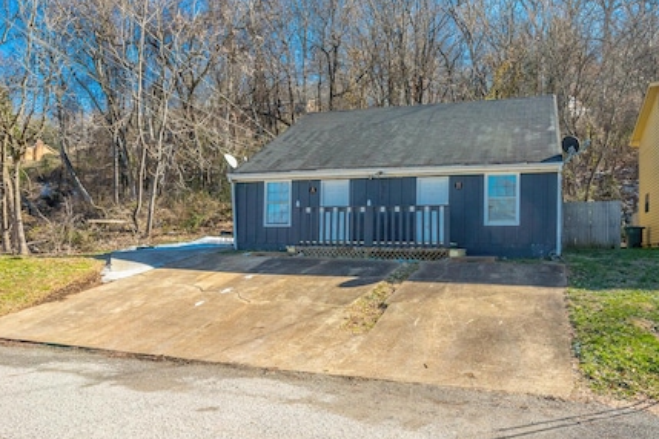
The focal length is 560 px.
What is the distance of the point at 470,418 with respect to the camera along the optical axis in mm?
4359

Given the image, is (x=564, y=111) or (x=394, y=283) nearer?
(x=394, y=283)

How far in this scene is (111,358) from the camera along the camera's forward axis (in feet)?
22.8

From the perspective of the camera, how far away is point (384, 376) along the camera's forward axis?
5.62 meters

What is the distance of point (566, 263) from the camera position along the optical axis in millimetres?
10228

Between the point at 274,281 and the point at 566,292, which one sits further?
the point at 274,281

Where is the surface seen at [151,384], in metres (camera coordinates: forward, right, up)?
(5.66, -1.68, -1.57)

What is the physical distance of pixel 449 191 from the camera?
38.9 feet

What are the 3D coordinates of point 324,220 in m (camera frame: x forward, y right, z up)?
(12.77, -0.08, -0.01)

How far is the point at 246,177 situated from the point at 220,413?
375 inches

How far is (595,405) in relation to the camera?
4.51 meters

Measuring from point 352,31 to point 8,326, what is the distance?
775 inches

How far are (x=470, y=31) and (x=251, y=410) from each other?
852 inches

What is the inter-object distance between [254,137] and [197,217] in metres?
4.51

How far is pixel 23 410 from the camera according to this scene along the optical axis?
4.93m

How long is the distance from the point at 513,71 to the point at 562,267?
46.7ft

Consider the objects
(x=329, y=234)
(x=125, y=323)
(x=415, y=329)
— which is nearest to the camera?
(x=415, y=329)

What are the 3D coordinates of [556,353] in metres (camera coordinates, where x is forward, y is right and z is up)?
(5.82, 2.44, -1.44)

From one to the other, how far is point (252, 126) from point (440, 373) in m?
20.9

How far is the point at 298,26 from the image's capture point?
25258 mm

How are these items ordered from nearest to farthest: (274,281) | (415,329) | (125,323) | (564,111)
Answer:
(415,329)
(125,323)
(274,281)
(564,111)

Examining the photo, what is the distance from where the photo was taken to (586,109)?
70.4ft

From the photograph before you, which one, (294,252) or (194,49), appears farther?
(194,49)
